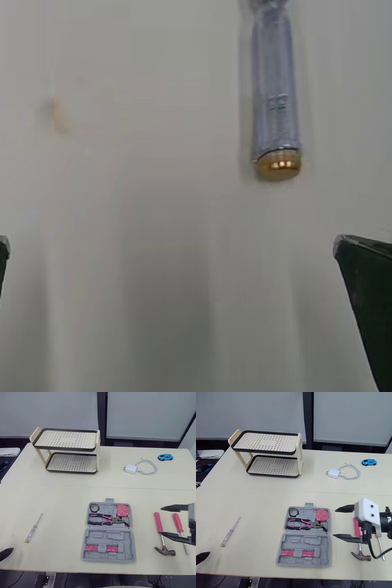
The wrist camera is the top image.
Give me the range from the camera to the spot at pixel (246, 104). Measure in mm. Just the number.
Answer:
163
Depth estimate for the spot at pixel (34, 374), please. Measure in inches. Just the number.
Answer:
5.1
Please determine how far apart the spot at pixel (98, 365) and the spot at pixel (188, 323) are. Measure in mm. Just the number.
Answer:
29
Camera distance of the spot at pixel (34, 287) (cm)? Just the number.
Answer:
13.5
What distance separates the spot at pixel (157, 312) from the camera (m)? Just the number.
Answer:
0.140
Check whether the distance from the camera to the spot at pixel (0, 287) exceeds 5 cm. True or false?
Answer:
true
